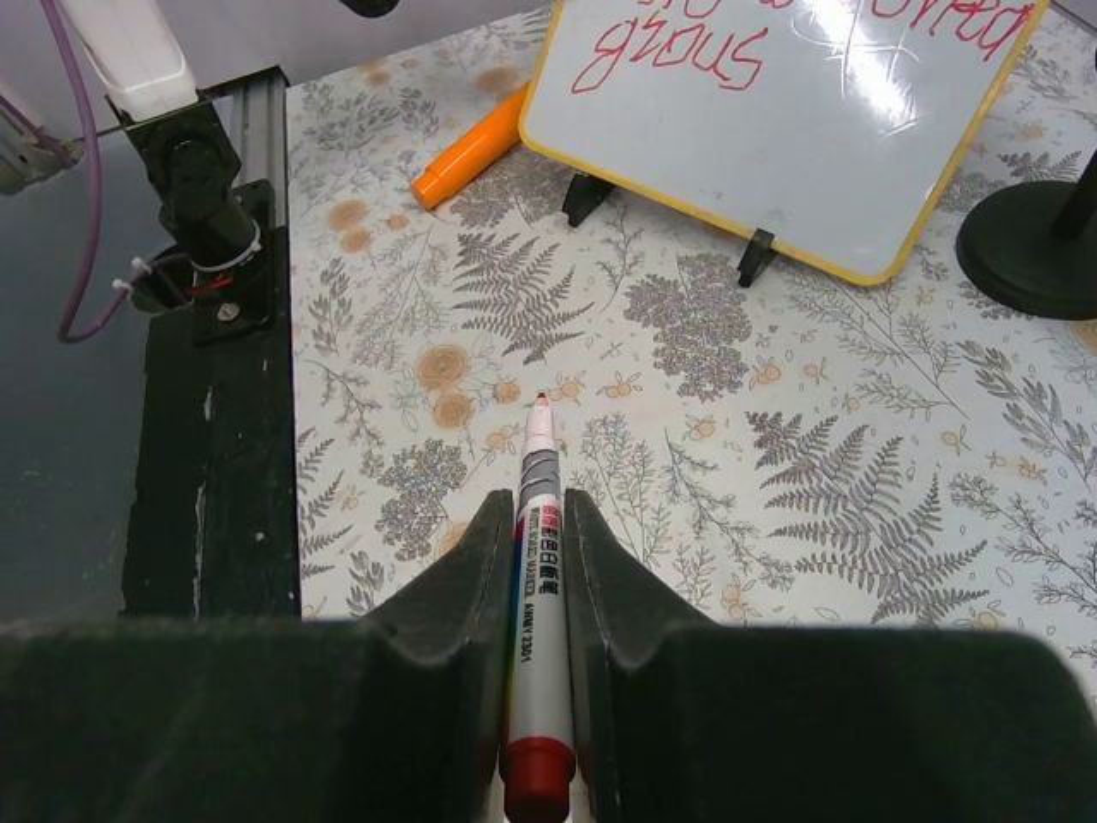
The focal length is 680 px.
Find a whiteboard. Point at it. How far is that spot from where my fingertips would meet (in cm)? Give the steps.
Where the fingertips would meet: at (542, 505), depth ≈ 14.9 cm
Whiteboard: at (809, 120), depth ≈ 44.9 cm
Forward = object depth − fingertip depth = 44.9 − 14.9 = 30.0 cm
Right of the fingertips ≈ 17.7 cm
Down from the fingertips ≈ -21.9 cm
Total distance = √(forward² + right² + down²) = √(30.0² + 17.7² + (-21.9)²) = 41.1 cm
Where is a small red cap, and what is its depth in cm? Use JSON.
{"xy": [539, 762], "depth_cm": 8.0}
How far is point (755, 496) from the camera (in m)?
0.392
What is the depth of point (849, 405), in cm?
41.2
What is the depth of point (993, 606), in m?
0.337
